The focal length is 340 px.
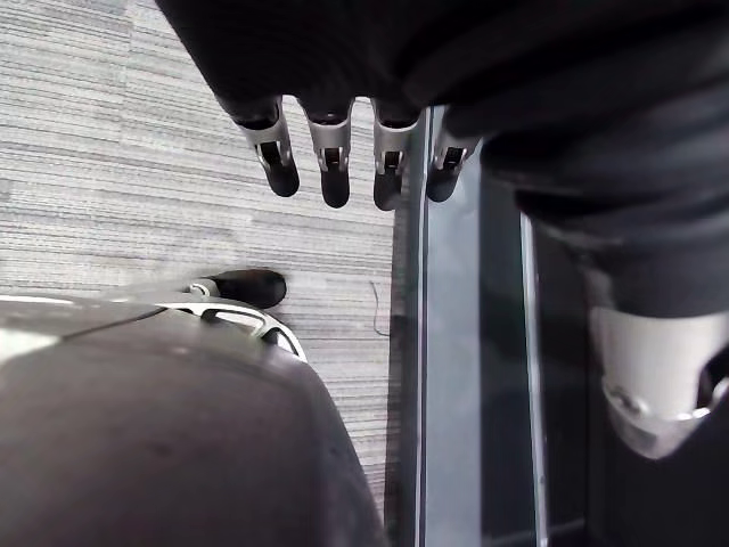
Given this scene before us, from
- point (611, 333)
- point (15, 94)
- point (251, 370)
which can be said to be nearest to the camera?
point (611, 333)

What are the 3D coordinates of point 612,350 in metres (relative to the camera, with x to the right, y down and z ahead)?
(0.064, 0.018, 0.094)

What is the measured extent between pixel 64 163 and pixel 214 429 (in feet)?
1.97

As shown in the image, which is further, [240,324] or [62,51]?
[62,51]

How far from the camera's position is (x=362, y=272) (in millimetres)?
644

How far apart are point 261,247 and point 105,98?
1.051 ft

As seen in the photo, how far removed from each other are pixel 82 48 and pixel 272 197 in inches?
13.92

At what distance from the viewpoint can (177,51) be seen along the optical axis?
0.58m

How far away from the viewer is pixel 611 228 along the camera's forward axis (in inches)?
2.78

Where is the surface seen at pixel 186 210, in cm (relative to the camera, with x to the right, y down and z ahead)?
(-30.2, -11.7, 55.5)

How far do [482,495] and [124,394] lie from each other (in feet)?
1.82

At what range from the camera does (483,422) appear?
0.55 meters

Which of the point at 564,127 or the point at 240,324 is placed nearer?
the point at 564,127

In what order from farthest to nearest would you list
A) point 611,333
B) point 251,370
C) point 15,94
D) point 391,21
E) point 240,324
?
point 15,94
point 240,324
point 251,370
point 611,333
point 391,21

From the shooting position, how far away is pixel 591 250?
3.04 inches

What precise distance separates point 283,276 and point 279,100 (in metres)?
0.51

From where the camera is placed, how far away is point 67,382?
127 mm

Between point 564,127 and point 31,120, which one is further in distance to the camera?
point 31,120

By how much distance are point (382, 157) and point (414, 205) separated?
0.47m

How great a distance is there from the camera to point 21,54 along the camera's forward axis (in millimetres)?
499

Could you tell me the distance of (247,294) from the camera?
1.746 feet

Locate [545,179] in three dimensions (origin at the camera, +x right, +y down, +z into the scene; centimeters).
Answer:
(3.4, -2.1, 7.0)

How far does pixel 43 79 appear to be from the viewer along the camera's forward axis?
508 mm
